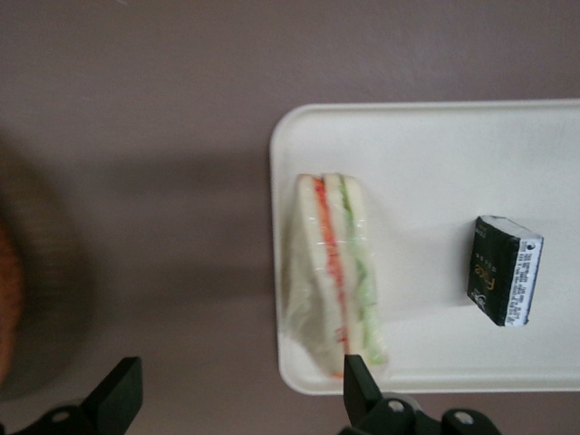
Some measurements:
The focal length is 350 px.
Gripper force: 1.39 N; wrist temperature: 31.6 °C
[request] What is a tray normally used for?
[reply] Holding or carrying items
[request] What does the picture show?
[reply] A wrapped sandwich and a small black box sit on a pale tray on a brownish surface, with dark gripper fingers at the bottom edge and a blurry round brown object at the left.
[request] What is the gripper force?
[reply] 1.39 N
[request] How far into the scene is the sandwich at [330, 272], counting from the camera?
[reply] approximately 9.8 inches
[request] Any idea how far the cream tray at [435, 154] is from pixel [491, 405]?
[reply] approximately 10.5 inches
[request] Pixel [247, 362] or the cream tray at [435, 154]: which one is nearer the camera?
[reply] the cream tray at [435, 154]
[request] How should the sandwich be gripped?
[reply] Gently, without squashing it
